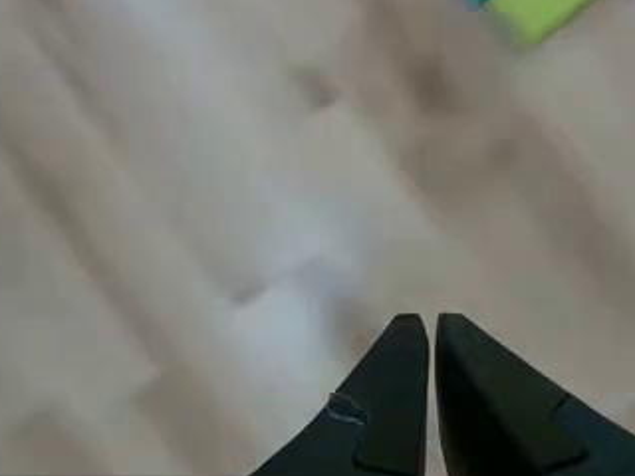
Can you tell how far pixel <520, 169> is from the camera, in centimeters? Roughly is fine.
Roughly 26 centimeters from the viewpoint.
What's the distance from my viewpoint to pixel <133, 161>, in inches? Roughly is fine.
Around 11 inches.
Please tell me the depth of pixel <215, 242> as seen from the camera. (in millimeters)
It's about 275 millimeters away.
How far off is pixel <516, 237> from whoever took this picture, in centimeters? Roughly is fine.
About 26 centimeters.
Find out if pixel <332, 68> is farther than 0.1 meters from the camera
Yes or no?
yes
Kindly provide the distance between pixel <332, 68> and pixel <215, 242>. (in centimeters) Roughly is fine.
About 9 centimeters.
